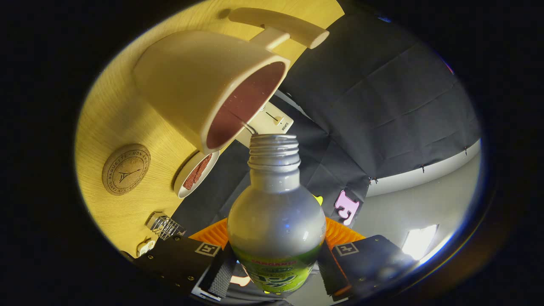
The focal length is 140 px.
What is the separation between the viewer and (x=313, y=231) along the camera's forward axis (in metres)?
0.071

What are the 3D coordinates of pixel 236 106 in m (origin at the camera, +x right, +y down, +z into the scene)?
(-0.036, -0.056, 0.117)

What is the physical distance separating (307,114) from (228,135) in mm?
1075

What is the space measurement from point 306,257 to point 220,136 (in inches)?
4.56

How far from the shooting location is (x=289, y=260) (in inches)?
2.49

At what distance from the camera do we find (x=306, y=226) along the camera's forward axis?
0.227 ft

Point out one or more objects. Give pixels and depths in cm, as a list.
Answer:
- bottle (276,213): 6.9 cm
- cup (204,84): 3.9 cm

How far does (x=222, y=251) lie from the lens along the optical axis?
0.066 m

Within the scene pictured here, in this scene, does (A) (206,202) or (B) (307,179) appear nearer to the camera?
(A) (206,202)

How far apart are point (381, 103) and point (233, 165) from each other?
3.543ft

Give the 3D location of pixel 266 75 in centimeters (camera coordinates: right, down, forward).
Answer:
(-0.8, -7.6, 9.3)

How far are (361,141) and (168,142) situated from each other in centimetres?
124.4

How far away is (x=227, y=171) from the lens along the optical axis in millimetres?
650

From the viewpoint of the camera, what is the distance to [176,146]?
232mm

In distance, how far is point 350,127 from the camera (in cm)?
97.1

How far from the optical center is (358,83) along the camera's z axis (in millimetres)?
674

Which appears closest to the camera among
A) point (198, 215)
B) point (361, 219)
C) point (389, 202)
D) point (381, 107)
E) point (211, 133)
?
point (211, 133)

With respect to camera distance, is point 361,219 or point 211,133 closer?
point 211,133
